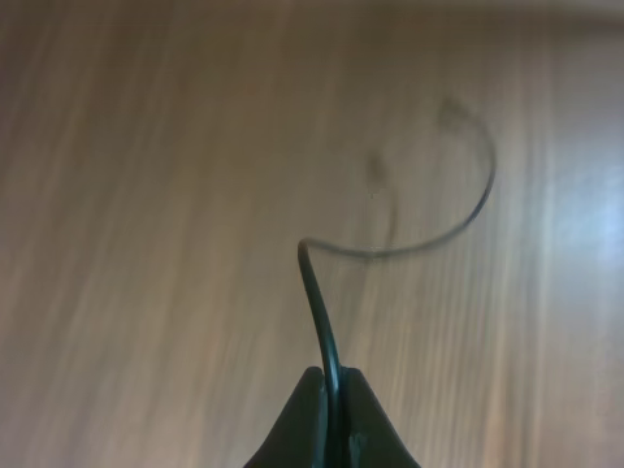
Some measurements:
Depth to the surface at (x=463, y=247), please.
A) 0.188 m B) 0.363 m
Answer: B) 0.363 m
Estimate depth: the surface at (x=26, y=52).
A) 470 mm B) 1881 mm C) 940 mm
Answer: A) 470 mm
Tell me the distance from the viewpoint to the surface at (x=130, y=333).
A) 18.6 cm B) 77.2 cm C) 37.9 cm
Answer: C) 37.9 cm
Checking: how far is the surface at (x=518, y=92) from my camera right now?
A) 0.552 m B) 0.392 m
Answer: B) 0.392 m
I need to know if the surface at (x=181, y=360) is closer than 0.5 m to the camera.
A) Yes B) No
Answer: A) Yes
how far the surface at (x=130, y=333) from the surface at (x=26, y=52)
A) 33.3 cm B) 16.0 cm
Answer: A) 33.3 cm
